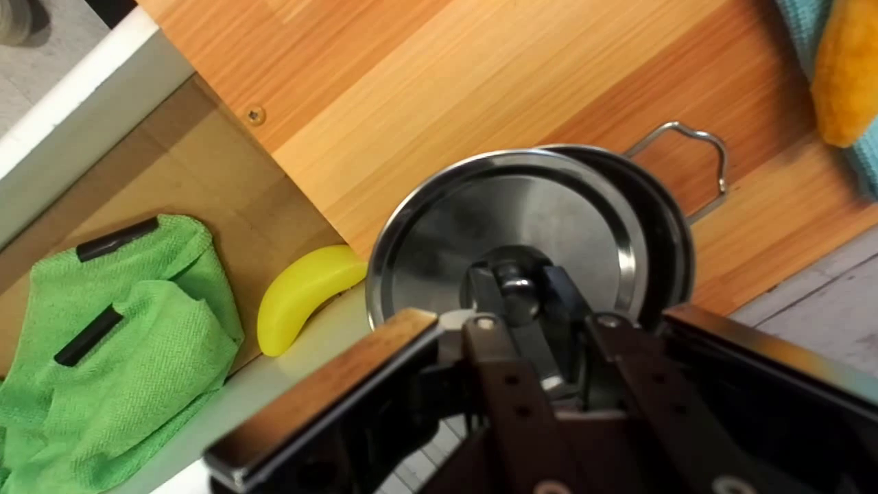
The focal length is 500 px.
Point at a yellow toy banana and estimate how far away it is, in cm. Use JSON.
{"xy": [302, 295], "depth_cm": 29.5}
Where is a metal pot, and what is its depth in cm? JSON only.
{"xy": [679, 241], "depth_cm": 16.9}
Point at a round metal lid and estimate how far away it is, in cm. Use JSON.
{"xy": [439, 241], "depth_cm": 17.7}
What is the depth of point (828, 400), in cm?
9.2
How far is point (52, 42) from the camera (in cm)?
62.1
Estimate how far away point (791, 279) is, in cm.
20.7
